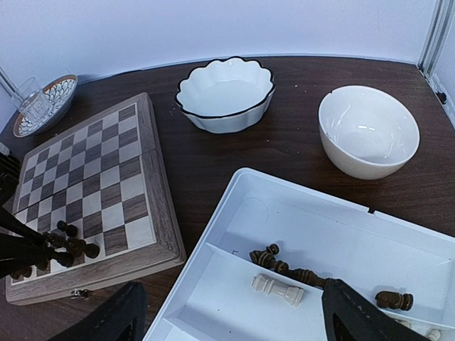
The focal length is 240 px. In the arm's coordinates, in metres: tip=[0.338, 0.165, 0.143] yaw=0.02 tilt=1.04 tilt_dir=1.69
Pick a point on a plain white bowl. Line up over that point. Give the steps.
Plain white bowl: pixel (368, 131)
Spot straight below the gripper: (258, 308)
Gap right in the image ≈ 0.154 m
Gap up in the image ≈ 0.182 m
Image right, in the arm's axes = (cos(yaw), sin(yaw)) = (cos(0.02), sin(0.02)) = (1.000, 0.020)
Image up, in the arm's axes = (-sin(yaw), cos(yaw)) = (-0.020, 1.000)
Move = gap right * image right + gap up * image up = 0.154 * (1.000, 0.020) + 0.182 * (-0.020, 1.000) = (0.150, 0.185) m
New position = tip + move = (0.338, 0.165) + (0.150, 0.185) = (0.488, 0.350) m
Distance to move = sqrt(0.150^2 + 0.185^2) = 0.238 m
Already lined up (within 0.02 m)? 0.238 >= 0.02, so no
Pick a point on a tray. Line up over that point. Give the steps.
Tray: pixel (328, 234)
Spot straight below the gripper: (258, 308)
Gap right in the image ≈ 0.073 m
Gap up in the image ≈ 0.067 m
Image right, in the arm's axes = (cos(yaw), sin(yaw)) = (cos(0.02), sin(0.02)) = (1.000, 0.020)
Image up, in the arm's axes = (-sin(yaw), cos(yaw)) = (-0.020, 1.000)
Move = gap right * image right + gap up * image up = 0.073 * (1.000, 0.020) + 0.067 * (-0.020, 1.000) = (0.072, 0.068) m
New position = tip + move = (0.338, 0.165) + (0.072, 0.068) = (0.410, 0.233) m
Distance to move = sqrt(0.072^2 + 0.068^2) = 0.099 m
Already lined up (within 0.02 m)? 0.099 >= 0.02, so no
